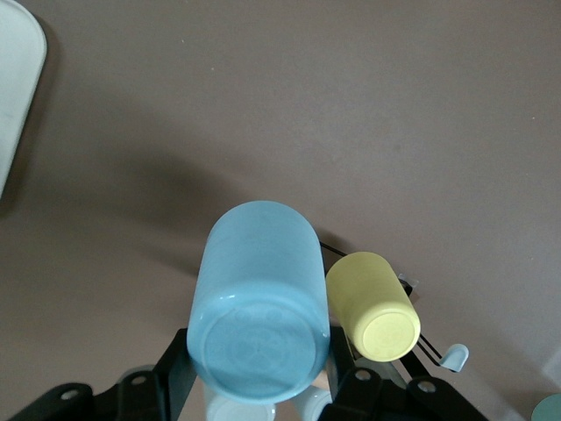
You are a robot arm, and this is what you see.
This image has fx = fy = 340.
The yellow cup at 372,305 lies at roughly 27.9 centimeters from the camera.
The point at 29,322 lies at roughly 39.9 centimeters from the camera.
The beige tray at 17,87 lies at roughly 33.3 centimeters from the camera.
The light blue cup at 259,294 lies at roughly 13.7 centimeters from the camera.
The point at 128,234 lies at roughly 38.8 centimeters from the camera.
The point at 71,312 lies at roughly 40.3 centimeters from the camera.
